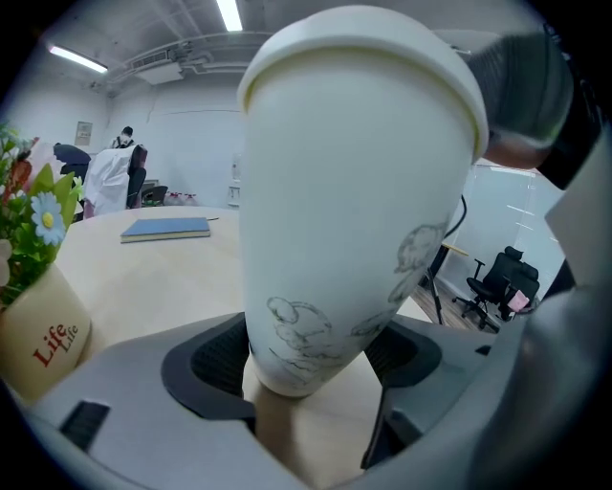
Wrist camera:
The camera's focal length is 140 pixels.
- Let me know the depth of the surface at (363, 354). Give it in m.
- 0.129 m
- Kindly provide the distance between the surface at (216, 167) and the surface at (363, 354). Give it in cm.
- 309.1 cm
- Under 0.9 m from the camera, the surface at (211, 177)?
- No
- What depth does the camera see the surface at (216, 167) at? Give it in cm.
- 221.9 cm
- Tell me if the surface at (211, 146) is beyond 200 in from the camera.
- No
